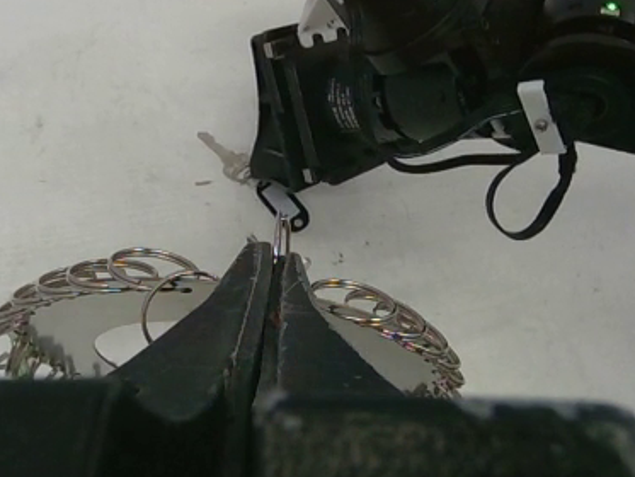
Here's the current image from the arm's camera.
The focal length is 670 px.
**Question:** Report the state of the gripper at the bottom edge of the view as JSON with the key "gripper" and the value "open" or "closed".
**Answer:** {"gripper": "closed"}

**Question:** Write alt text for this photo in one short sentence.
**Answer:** Two black robot grippers meet at a small key tag above a pale surface, with shiny metal rings nearby.

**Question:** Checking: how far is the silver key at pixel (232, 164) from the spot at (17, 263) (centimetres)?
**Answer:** 16.3

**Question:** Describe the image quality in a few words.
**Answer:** Slightly soft and grainy, with blurred foreground.

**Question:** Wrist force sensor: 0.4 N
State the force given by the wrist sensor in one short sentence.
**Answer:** The wrist force sensor reads 0.4 N.

